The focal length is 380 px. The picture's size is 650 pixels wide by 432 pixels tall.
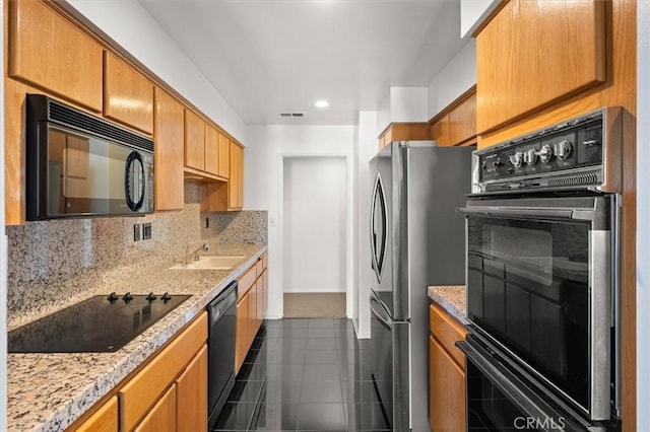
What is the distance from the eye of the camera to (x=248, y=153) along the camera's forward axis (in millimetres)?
4699

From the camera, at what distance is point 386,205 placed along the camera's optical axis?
94.7 inches

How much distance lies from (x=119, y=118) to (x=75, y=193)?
0.52 metres

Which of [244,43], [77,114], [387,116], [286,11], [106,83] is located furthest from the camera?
[387,116]

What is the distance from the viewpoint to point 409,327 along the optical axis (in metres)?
2.21

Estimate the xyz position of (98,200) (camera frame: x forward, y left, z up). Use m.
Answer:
(1.49, 0.88, 0.06)

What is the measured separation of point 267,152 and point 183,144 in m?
2.19

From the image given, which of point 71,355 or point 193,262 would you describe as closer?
point 71,355

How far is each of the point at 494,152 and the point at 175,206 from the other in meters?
1.83

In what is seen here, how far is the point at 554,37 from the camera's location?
1.07m

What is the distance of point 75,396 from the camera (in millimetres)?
977

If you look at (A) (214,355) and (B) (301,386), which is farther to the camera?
(B) (301,386)

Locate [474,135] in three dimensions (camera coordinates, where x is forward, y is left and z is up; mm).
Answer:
(2324, -912, 492)

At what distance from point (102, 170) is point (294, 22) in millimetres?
1251

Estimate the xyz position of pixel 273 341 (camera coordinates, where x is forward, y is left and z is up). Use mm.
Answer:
(3920, 527, -1288)

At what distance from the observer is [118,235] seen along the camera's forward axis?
2287mm

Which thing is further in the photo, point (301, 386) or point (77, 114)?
point (301, 386)

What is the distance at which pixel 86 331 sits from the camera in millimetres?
1467

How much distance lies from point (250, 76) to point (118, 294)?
181cm

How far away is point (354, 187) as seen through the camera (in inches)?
175

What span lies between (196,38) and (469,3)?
1499 mm

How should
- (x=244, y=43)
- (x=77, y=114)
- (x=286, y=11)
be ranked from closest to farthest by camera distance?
(x=77, y=114) → (x=286, y=11) → (x=244, y=43)

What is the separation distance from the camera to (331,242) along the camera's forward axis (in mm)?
6129
